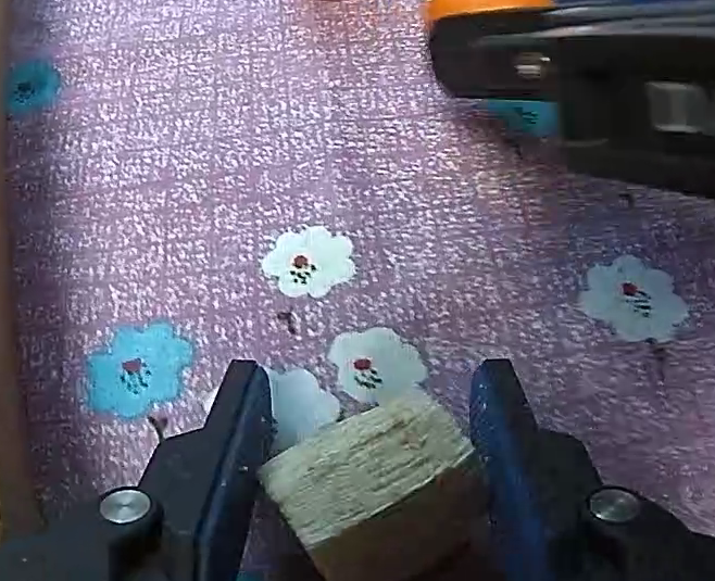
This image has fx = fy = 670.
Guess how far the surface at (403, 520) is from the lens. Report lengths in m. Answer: 0.101 m from the camera.
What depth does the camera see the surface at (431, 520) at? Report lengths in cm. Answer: I'd say 10.4 cm.
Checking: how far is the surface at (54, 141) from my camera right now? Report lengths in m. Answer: The surface at (54, 141) sits about 0.165 m away.
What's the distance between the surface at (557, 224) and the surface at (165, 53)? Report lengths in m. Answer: Close to 0.119 m.
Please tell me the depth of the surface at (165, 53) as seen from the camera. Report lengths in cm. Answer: Approximately 18.1 cm.
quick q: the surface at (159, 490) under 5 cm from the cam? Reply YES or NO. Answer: NO
